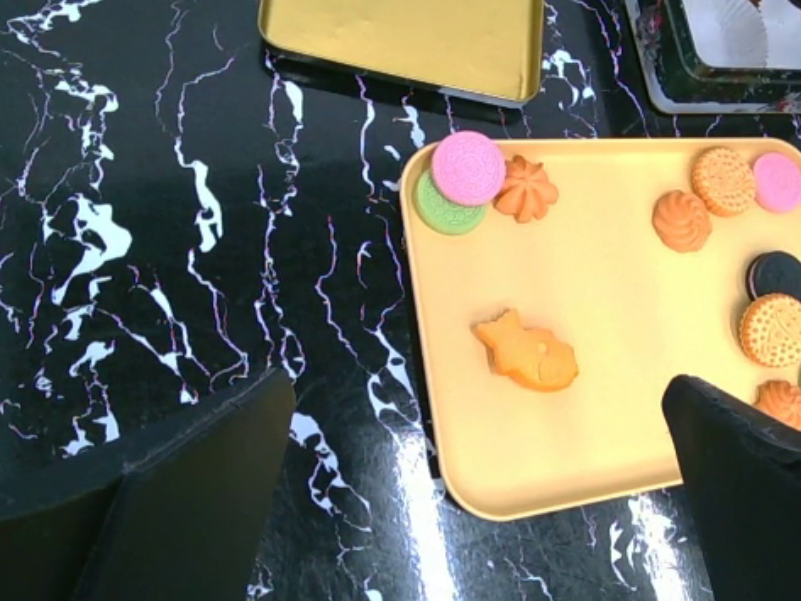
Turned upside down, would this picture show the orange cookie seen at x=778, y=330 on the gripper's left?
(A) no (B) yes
B

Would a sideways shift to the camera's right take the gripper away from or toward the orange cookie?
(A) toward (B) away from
A

